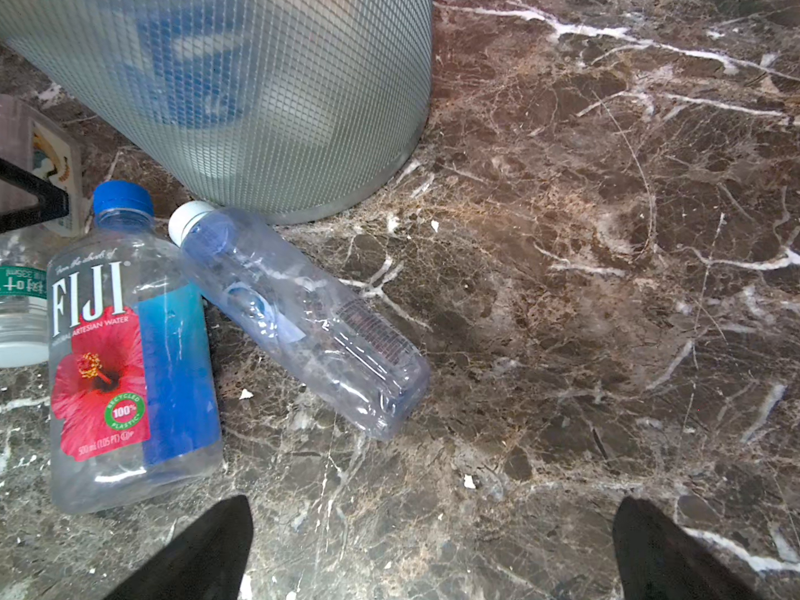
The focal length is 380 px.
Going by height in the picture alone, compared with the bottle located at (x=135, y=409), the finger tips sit lower.
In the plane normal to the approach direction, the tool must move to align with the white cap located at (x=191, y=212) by 14 cm to the left and 3 cm up.
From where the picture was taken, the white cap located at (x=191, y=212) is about 23 cm away.
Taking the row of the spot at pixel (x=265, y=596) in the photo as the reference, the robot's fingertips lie above it.
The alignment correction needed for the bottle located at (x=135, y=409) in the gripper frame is 14 cm to the left and 3 cm down.
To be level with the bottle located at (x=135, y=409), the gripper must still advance 8 cm.
